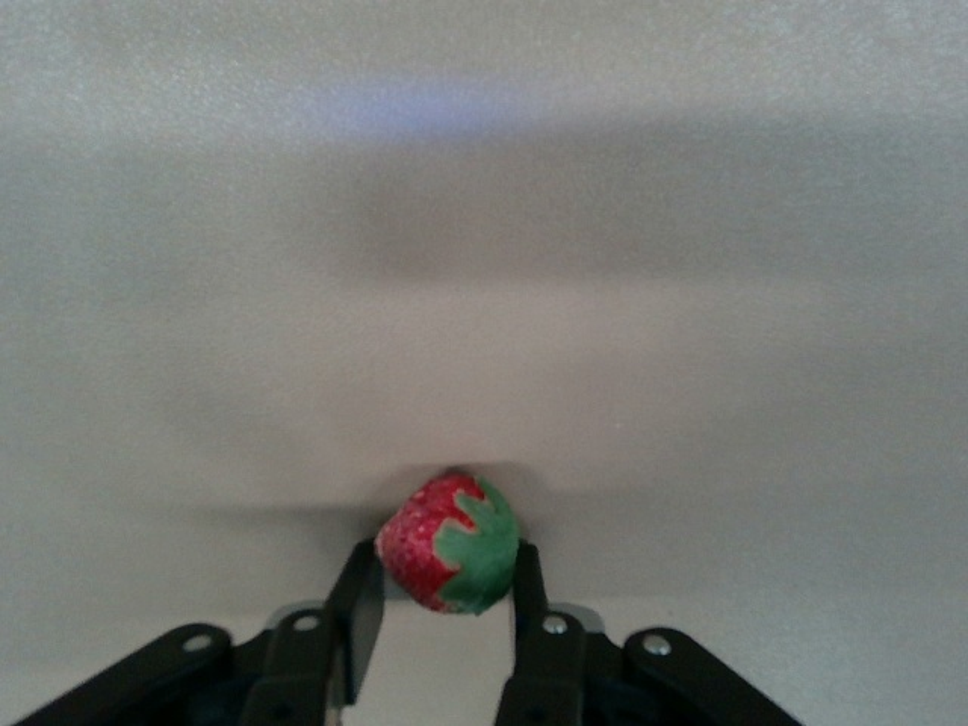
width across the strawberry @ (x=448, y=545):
3.2 cm
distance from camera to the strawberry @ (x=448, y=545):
13.0 cm
